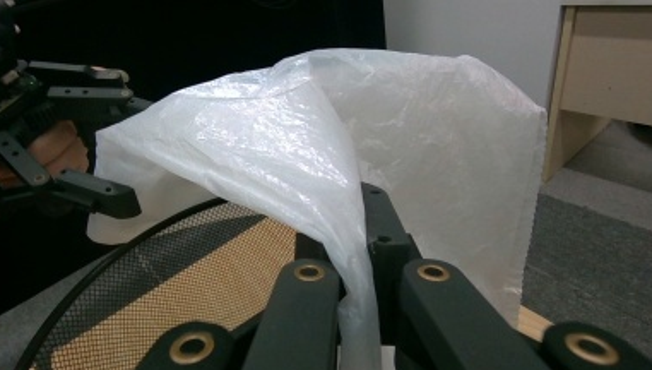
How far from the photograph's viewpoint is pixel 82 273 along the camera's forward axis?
155.2cm

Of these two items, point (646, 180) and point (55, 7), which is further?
point (646, 180)

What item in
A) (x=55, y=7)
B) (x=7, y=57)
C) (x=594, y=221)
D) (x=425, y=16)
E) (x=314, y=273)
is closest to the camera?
(x=314, y=273)

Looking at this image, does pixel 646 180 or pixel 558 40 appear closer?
pixel 558 40

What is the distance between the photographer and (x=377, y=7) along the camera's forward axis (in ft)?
5.332

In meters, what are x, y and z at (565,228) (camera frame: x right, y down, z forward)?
(0.820, 0.150, 1.288)

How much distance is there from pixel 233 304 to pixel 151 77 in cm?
105.4

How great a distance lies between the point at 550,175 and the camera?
1508 mm

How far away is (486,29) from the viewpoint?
1.356m

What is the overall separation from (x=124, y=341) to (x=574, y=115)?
5.302 ft

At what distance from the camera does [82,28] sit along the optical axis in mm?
1121

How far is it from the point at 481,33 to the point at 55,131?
4.785 feet

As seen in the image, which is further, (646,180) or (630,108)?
(646,180)

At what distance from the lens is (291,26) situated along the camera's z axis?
5.034ft

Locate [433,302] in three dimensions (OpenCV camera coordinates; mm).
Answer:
(18, 20, 63)

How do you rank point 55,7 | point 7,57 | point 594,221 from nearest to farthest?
1. point 7,57
2. point 55,7
3. point 594,221

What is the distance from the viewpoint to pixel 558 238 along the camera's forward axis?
1.259m

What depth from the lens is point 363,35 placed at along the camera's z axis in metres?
1.655

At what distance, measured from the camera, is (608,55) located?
3.768 feet

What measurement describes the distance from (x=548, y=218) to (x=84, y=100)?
1469mm

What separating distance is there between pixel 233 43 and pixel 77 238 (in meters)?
1.010

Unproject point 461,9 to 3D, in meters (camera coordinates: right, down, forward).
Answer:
(0.500, -0.650, 1.389)

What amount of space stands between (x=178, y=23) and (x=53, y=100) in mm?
1220
